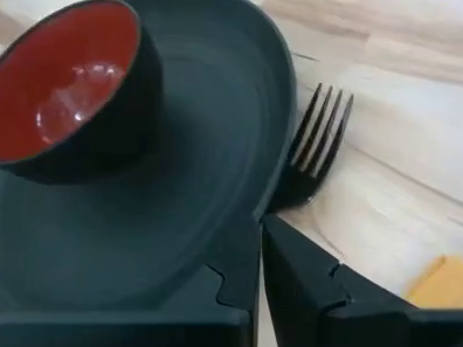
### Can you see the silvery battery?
no

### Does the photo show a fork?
yes

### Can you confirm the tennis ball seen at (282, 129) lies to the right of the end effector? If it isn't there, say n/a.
n/a

